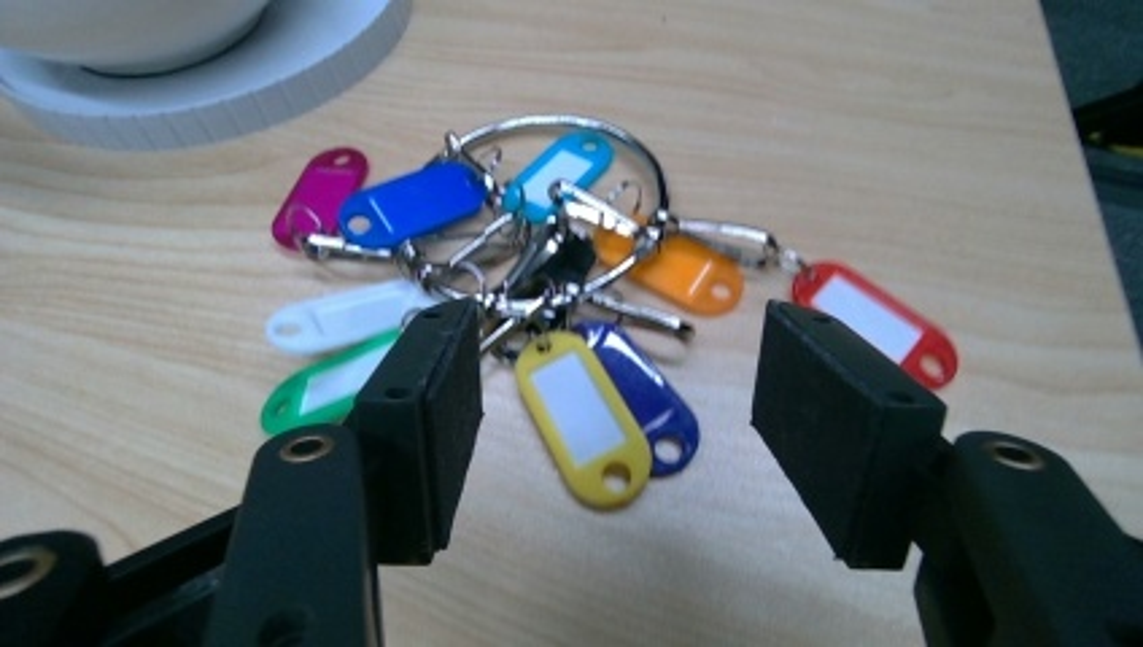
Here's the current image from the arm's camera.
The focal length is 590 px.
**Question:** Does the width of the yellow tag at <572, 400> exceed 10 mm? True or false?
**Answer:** true

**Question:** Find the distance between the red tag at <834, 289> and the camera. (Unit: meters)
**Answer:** 0.168 m

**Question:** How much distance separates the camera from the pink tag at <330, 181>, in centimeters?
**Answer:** 19.4 cm

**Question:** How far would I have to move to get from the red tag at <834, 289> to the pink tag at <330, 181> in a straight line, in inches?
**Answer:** 6.4 in

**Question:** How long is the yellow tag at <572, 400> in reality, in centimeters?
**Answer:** 4.7 cm

